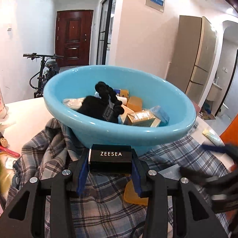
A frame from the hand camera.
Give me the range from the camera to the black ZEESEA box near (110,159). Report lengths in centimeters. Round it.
10 centimeters
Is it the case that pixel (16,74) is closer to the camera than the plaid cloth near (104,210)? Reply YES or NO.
NO
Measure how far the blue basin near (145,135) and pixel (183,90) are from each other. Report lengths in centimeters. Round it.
172 centimeters
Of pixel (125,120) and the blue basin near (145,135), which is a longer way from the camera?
pixel (125,120)
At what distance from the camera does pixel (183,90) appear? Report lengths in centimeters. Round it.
146 centimeters
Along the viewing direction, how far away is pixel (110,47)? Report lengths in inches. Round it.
54 inches
